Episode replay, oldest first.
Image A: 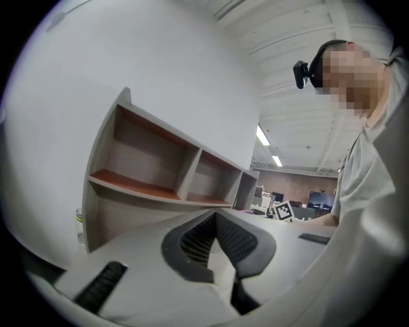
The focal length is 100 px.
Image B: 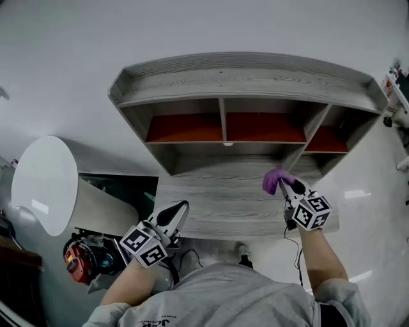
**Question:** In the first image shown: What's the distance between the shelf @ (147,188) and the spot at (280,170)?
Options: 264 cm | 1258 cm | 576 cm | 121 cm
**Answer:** 576 cm

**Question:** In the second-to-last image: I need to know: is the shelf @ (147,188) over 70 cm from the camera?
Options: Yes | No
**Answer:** No

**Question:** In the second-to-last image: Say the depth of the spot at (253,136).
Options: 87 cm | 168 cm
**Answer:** 87 cm

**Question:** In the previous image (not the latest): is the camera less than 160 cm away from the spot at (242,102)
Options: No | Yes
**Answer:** Yes

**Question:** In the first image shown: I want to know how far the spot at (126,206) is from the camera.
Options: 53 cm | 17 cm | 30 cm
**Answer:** 30 cm

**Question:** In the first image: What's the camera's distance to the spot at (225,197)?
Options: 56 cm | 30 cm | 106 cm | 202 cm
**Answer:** 56 cm

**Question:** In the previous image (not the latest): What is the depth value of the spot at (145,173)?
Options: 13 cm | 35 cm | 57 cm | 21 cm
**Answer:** 35 cm

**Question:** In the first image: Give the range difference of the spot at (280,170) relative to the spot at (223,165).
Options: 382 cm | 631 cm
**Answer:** 382 cm

